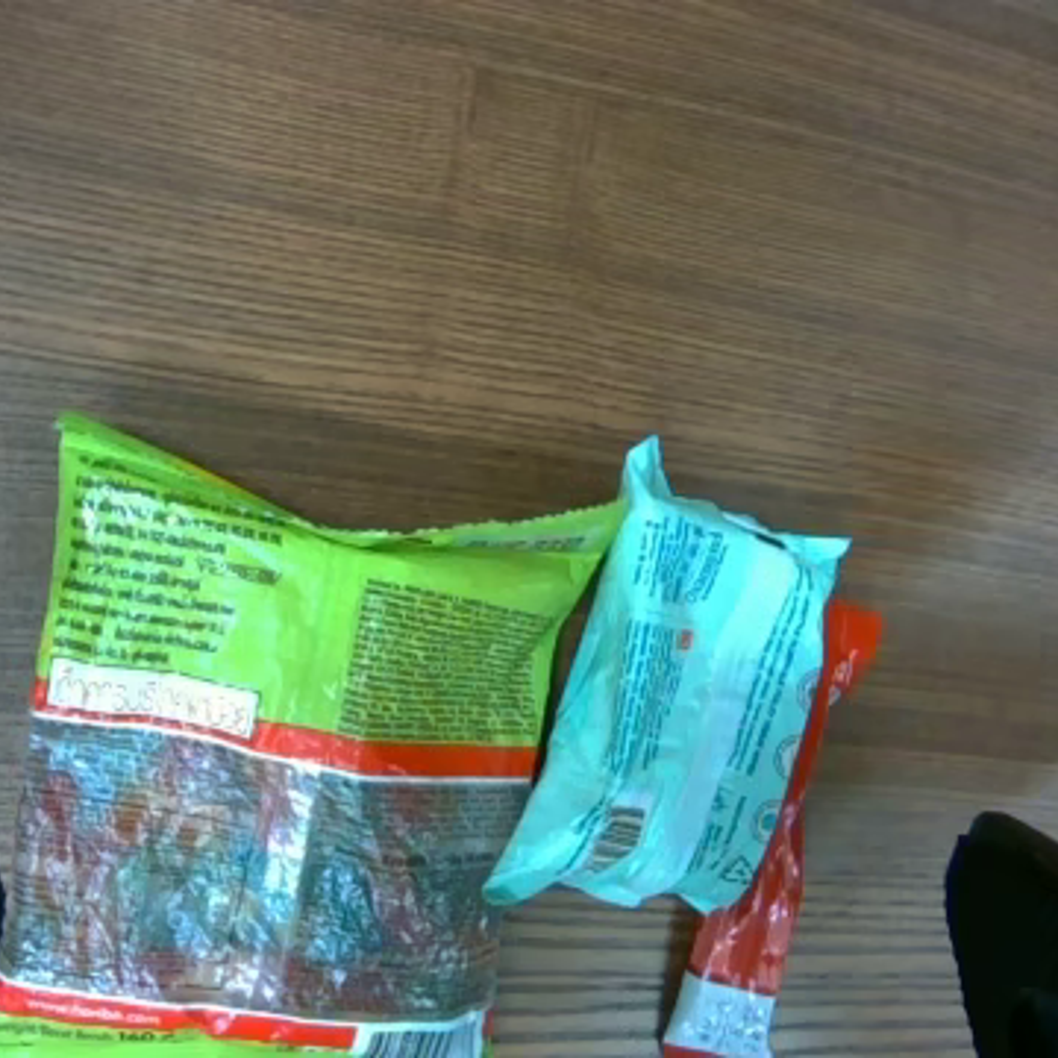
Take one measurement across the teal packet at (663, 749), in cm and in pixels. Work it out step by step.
Real size: about 11.0 cm
Edge pixels: (614, 901), (741, 516)
Apparent size = sqrt((741 - 614)^2 + (901 - 516)^2) = 405 px
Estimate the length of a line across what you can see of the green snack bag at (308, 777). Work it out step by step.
Real size: about 12.3 cm
Edge pixels: (30, 737), (522, 808)
Apparent size = sqrt((522 - 30)^2 + (808 - 737)^2) = 497 px
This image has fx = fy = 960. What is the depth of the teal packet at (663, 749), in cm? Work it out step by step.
Distance from the camera = focal length * real size / apparent size = 960 * 11.0 / 405 = 26.1 cm
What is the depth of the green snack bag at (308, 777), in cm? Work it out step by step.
Distance from the camera = focal length * real size / apparent size = 960 * 12.3 / 497 = 23.8 cm
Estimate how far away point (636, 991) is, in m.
0.290
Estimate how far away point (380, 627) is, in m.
0.233
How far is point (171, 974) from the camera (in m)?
0.232
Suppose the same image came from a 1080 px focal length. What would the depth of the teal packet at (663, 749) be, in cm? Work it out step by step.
Distance from the camera = focal length * real size / apparent size = 1080 * 11.0 / 405 = 29.3 cm
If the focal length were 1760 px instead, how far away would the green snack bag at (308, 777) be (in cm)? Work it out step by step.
Distance from the camera = focal length * real size / apparent size = 1760 * 12.3 / 497 = 43.6 cm
